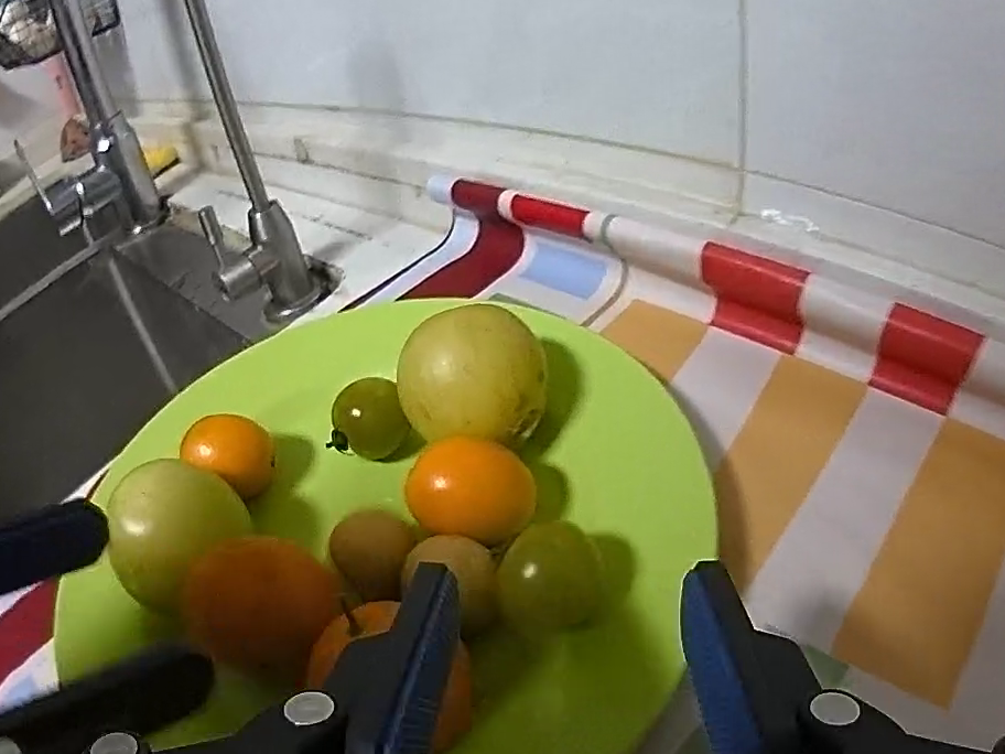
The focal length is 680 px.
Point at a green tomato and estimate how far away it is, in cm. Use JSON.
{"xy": [367, 411], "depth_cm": 22.0}
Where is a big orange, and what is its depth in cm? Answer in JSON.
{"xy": [471, 486], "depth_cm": 18.4}
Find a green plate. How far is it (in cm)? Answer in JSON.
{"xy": [562, 710], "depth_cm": 15.1}
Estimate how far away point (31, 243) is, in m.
0.553
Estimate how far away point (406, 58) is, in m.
0.323
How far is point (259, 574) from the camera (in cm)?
15.6
